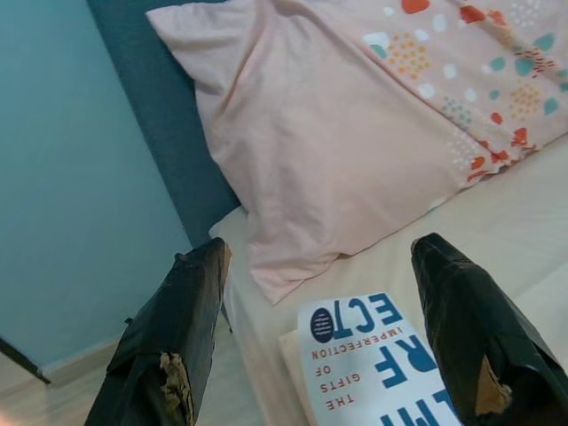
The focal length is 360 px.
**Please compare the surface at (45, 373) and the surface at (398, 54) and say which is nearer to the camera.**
the surface at (398, 54)

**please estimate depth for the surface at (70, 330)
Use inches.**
around 30.9 inches

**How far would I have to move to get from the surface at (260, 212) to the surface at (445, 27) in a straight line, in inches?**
around 13.0 inches

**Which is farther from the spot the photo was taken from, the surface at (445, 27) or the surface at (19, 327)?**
the surface at (19, 327)

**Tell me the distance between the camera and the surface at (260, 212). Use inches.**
around 18.1 inches

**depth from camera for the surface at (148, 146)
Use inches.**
around 23.4 inches

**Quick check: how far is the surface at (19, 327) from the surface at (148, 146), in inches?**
around 19.5 inches

